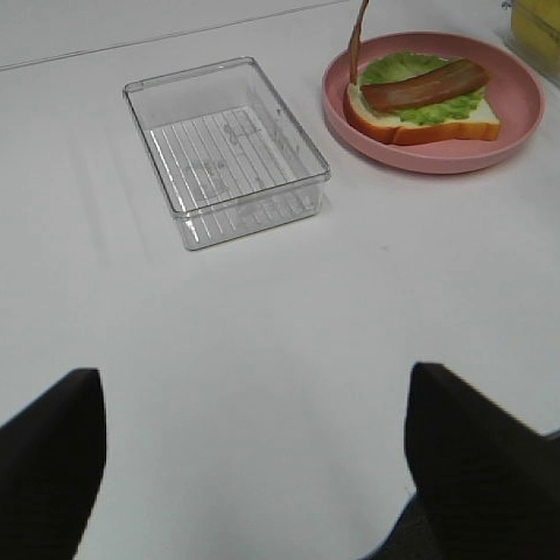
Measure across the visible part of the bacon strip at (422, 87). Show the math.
Physical span ≈ 12.1 cm
Edge pixels: (369, 102), (485, 71)
Apparent span = √((485 - 369)² + (102 - 71)²) = 120 px
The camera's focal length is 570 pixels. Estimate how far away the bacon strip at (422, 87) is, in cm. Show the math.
Depth = focal length × physical span / apparent span = 570 × 12.1 / 120 = 57.5 cm
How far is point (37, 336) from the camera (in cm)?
42.4
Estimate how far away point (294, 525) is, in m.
0.335
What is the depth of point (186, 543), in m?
0.330
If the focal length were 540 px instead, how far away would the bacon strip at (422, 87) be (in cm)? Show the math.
Depth = focal length × physical span / apparent span = 540 × 12.1 / 120 = 54.5 cm
